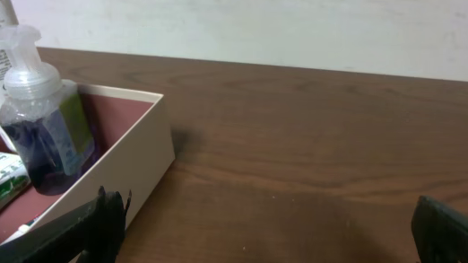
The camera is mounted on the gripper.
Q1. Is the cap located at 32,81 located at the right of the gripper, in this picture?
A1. no

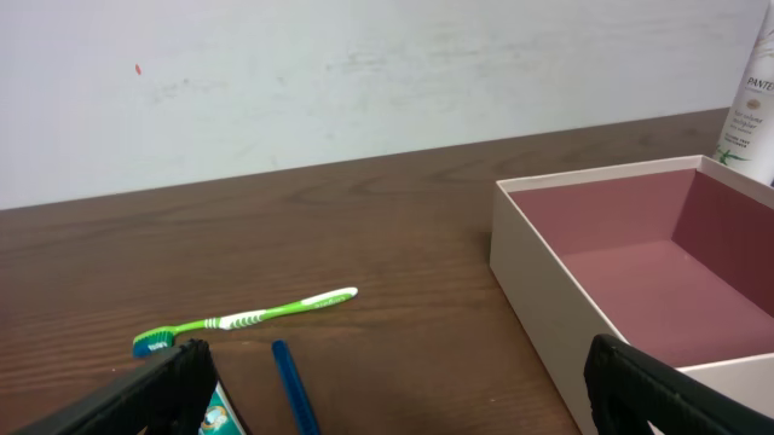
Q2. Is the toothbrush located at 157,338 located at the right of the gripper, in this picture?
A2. no

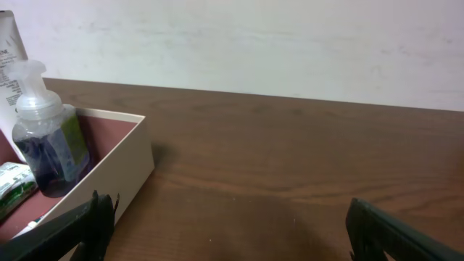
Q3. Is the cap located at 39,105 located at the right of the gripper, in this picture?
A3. no

